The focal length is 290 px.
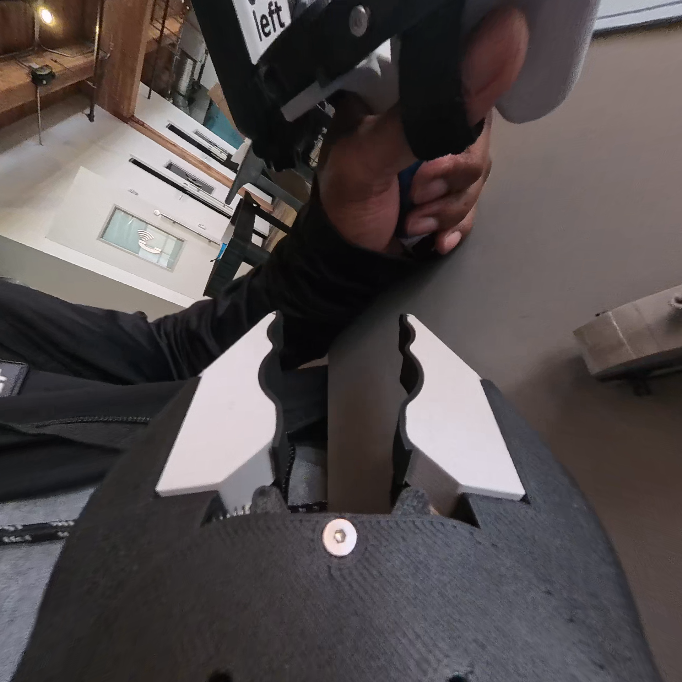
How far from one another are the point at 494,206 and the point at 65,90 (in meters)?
6.935

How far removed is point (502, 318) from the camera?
0.133 m

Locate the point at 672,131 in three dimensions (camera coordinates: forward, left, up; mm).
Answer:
(104, -121, 77)

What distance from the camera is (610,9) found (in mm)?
142

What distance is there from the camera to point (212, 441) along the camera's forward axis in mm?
71

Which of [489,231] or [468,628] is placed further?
[489,231]

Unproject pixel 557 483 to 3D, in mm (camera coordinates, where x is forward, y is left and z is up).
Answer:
(64, -48, -32)

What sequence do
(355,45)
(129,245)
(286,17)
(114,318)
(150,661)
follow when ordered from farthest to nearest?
(129,245) → (114,318) → (286,17) → (355,45) → (150,661)

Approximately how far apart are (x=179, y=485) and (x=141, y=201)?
484.3 cm

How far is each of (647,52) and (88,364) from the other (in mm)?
415

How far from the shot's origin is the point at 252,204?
2129 mm

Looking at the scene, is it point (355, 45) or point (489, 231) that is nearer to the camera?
point (355, 45)

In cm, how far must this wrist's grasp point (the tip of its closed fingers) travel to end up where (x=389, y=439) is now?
7.7

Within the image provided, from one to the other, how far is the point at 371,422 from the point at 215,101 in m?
2.719

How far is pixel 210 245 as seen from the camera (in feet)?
13.567

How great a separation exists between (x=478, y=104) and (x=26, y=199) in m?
5.069

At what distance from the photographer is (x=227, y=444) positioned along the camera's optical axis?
70 mm

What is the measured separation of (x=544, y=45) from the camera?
0.085m

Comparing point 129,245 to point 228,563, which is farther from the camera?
point 129,245

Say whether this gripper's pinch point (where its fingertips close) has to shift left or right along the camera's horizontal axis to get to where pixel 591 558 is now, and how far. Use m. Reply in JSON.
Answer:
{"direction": "right", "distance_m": 0.047}

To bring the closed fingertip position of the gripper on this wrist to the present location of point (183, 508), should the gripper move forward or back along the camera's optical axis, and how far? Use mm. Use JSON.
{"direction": "back", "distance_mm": 95}

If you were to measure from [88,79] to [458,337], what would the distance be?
273.23 inches

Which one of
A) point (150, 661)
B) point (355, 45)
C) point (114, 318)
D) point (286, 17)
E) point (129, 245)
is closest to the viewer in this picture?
point (150, 661)

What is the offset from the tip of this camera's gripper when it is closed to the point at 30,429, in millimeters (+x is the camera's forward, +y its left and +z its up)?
(30, 197, -71)

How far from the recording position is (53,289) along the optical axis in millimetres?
3409

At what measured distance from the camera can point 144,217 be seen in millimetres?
3715

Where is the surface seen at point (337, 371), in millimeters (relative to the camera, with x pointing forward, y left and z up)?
(235, 2, -25)
